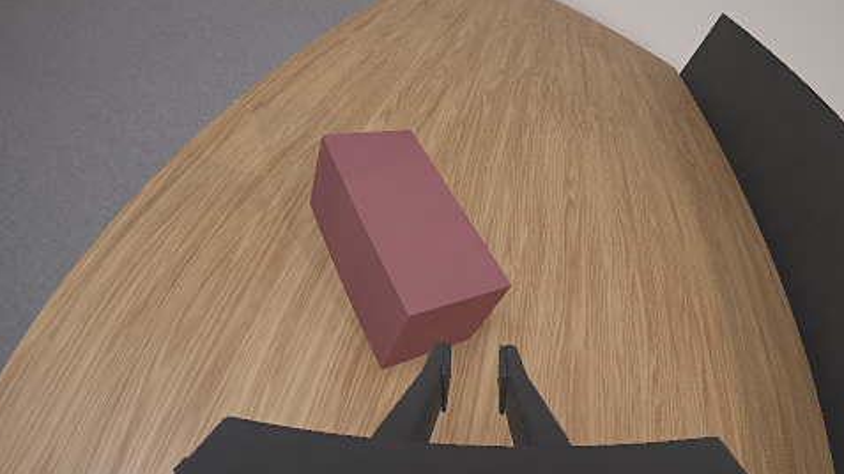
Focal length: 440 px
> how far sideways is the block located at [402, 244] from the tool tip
Left: 3.7cm
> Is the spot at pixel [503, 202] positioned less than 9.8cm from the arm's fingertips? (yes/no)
No
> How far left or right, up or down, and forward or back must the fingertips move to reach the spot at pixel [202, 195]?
Left: 18.0cm; up: 5.2cm; forward: 11.3cm
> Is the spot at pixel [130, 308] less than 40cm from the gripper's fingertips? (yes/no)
Yes
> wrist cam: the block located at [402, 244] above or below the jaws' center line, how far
Up: 2.6cm
